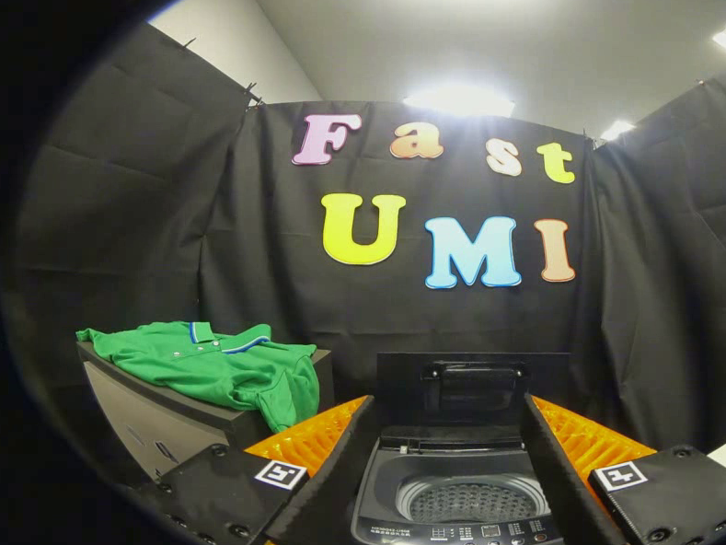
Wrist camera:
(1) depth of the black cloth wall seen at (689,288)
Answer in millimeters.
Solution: 545
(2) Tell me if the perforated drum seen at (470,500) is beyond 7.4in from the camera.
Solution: yes
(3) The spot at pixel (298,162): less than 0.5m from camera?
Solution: no
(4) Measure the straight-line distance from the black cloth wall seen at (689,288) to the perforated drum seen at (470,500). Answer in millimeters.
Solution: 1010
